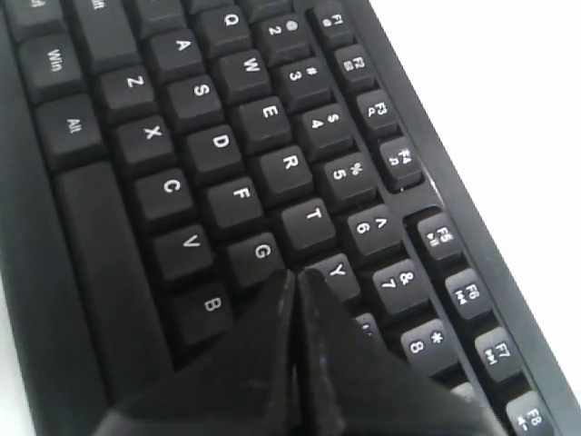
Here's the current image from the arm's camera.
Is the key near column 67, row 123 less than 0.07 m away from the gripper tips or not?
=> no
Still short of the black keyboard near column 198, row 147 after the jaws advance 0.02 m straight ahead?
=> yes
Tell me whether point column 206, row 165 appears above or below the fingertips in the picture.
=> above
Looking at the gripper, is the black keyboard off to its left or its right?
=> left
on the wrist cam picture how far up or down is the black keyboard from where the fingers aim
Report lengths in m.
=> up 0.040 m
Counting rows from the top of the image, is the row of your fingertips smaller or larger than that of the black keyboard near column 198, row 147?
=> larger
